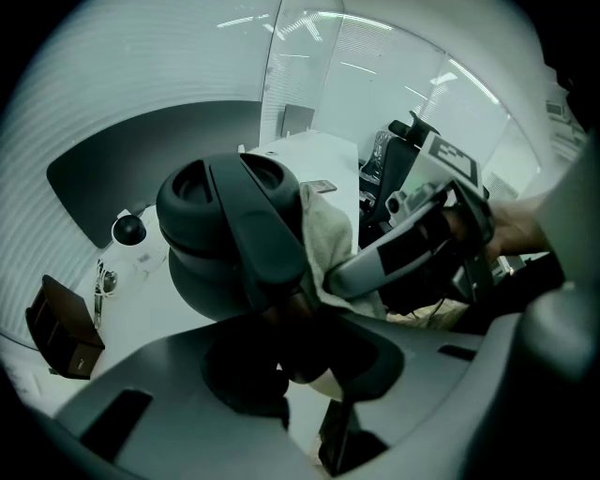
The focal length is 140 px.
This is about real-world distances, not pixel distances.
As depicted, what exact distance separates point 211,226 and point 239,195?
0.080 ft

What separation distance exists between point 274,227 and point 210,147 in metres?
0.574

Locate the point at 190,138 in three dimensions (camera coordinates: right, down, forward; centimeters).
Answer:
(-33.8, -31.8, 31.7)

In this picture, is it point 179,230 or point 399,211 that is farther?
point 399,211

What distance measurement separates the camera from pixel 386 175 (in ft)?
2.149

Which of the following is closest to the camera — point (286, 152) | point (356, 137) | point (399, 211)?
point (399, 211)

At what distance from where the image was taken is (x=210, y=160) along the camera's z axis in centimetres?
9.8

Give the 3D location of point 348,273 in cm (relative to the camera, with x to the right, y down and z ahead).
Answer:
(3.7, 2.5, 10.4)

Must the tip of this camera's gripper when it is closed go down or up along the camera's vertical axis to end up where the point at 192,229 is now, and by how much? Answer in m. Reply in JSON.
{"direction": "up", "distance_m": 0.059}

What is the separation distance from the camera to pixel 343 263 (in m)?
0.109

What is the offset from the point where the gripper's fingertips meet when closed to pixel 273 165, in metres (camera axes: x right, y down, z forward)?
(-0.027, -0.108, -0.015)

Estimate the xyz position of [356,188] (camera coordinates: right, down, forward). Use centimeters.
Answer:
(26.6, -24.1, 61.2)

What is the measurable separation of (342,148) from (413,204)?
132.4 centimetres

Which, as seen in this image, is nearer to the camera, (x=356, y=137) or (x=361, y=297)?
(x=361, y=297)

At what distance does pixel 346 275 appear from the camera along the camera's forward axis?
10.4cm

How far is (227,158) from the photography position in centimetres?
8.7

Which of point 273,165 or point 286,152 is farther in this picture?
point 286,152

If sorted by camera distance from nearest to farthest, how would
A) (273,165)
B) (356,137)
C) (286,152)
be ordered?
(273,165), (286,152), (356,137)

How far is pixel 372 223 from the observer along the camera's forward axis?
2.604 feet

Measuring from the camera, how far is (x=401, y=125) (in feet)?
3.943

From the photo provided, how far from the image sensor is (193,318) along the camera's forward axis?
0.188 m

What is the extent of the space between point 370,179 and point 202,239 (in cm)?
181.2

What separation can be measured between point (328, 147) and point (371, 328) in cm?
127.4

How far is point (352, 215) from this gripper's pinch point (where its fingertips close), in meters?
0.408

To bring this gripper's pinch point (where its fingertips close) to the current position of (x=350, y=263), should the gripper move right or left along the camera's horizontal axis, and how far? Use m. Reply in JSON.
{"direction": "right", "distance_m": 0.031}

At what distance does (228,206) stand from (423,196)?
161 mm

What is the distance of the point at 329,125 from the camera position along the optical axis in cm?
149.9
